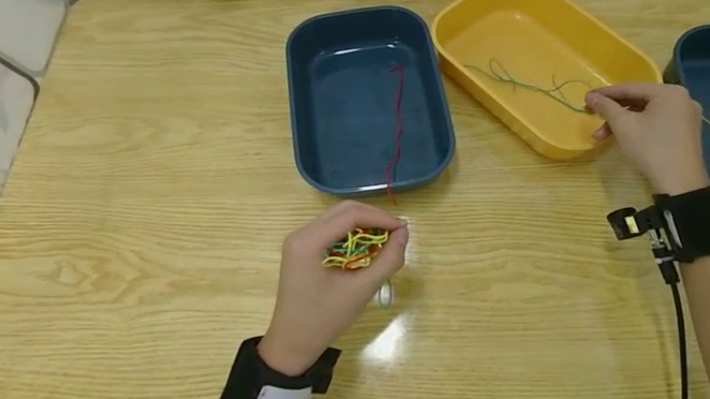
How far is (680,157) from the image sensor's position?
0.389 m

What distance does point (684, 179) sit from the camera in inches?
15.15

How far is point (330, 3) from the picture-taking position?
653 millimetres

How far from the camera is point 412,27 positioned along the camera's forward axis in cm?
57.0

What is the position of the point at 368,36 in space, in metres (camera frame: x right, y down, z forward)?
(0.016, -0.215, 0.589)

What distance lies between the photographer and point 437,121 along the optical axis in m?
0.580

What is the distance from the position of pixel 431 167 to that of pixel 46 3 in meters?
0.548

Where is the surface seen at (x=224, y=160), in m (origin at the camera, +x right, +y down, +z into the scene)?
(-0.150, -0.051, 0.610)

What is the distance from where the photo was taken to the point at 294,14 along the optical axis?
2.192ft

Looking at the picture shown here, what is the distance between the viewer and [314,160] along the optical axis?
0.564 meters

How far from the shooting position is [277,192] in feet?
1.957

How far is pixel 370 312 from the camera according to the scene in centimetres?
54.0

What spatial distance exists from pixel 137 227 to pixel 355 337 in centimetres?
27.4

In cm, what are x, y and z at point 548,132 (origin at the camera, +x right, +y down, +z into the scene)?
(21.8, -8.3, 56.1)
